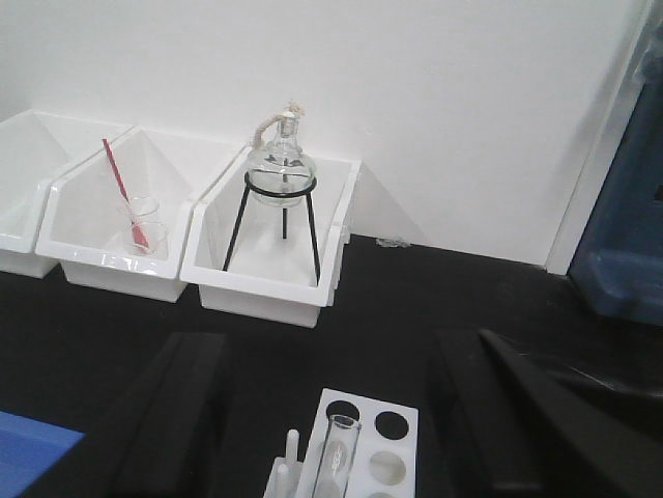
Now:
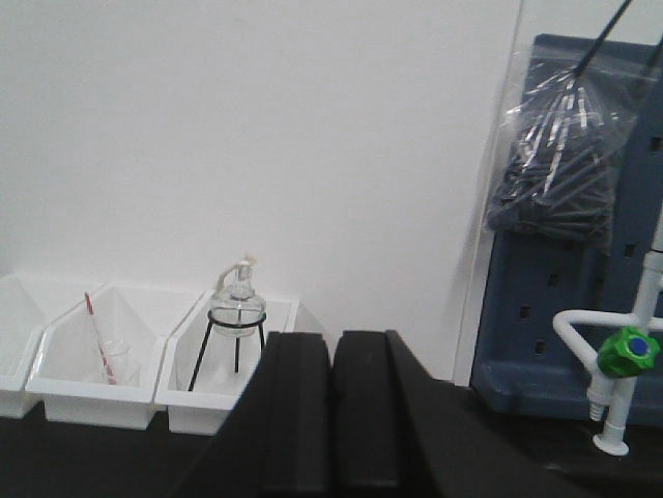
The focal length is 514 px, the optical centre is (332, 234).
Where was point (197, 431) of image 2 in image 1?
[233, 309]
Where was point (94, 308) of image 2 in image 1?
[117, 157]
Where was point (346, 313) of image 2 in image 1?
[420, 181]
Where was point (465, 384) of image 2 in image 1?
[561, 272]
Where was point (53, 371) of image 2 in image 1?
[67, 233]
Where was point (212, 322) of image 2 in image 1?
[249, 188]
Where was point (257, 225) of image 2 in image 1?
[311, 59]
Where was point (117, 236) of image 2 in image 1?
[140, 67]
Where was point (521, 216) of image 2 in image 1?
out of view
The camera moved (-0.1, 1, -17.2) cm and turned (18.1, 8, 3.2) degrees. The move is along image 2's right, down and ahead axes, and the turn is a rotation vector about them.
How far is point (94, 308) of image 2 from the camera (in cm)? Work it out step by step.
In image 1: (117, 157)
Lens distortion: small
Corrected for the turn = (117, 157) rotated by (-18.1, -8, -3.2) degrees = (25, 337)
Disparity in x = 25 - 94 = -69 px
Pixels from centre = 25 - 332 = -307 px
Depth = (focal length * move right - pixels from centre * move ahead) / disparity = (514 * (-0.1) - (-307) * (-17.2)) / (-69) = (-51.4 - 5280.4) / (-69) = -5331.8 / (-69) = 77.3 cm
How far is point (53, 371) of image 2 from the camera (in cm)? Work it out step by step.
In image 1: (67, 233)
Lens distortion: small
Corrected for the turn = (67, 233) rotated by (-18.1, -8, -3.2) degrees = (-46, 429)
Disparity in x = -46 - 53 = -99 px
Pixels from centre = -46 - 332 = -378 px
Depth = (focal length * move right - pixels from centre * move ahead) / disparity = (514 * (-0.1) - (-378) * (-17.2)) / (-99) = (-51.4 - 6501.6) / (-99) = -6553 / (-99) = 66.2 cm
